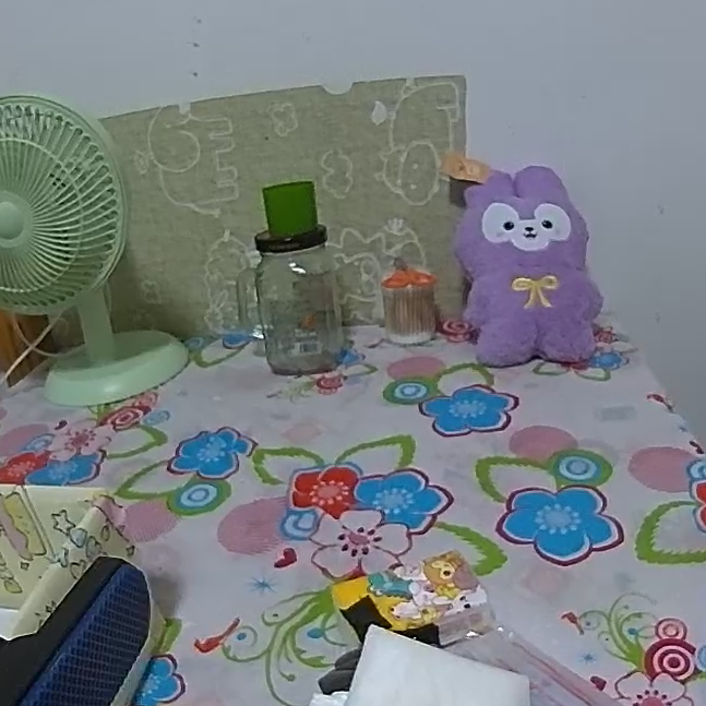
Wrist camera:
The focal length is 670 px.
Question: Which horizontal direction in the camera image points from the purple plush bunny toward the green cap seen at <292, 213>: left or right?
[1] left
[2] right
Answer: [1]

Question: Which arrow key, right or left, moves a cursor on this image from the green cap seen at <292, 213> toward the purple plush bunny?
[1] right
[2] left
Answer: [1]

